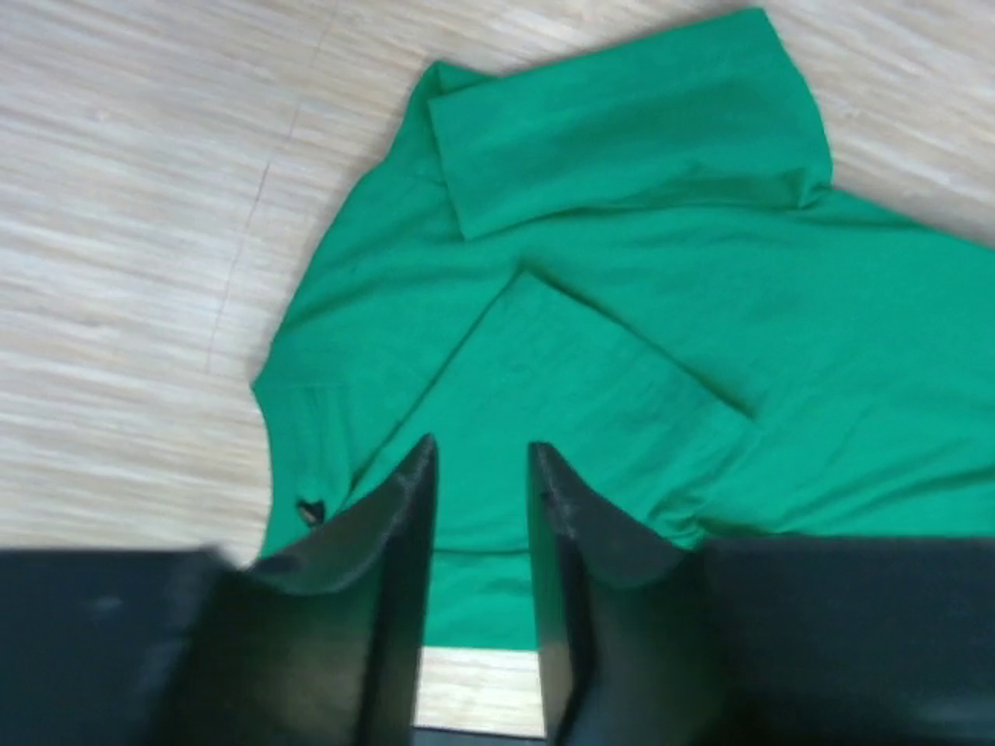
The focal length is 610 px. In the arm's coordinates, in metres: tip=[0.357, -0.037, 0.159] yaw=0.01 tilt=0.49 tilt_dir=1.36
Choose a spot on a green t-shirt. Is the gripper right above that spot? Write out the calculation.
Green t-shirt: pixel (599, 255)
Going straight down, the gripper lands at: (450, 294)
Error right in the picture ≈ 0.069 m
Error up in the picture ≈ 0.017 m
Picture right, in the arm's axes = (cos(yaw), sin(yaw)) = (cos(0.01), sin(0.01)) = (1.000, 0.010)
Picture up, in the arm's axes = (-sin(yaw), cos(yaw)) = (-0.010, 1.000)
Move = error right × picture right + error up × picture up = 0.069 × (1.000, 0.010) + 0.017 × (-0.010, 1.000) = (0.069, 0.018) m
Target = tip + move = (0.357, -0.037) + (0.069, 0.018) = (0.426, -0.019) m
Distance to move = √(0.069² + 0.018²) = 0.071 m
Lined up (within 0.02 m)? 0.071 ≥ 0.02, so no
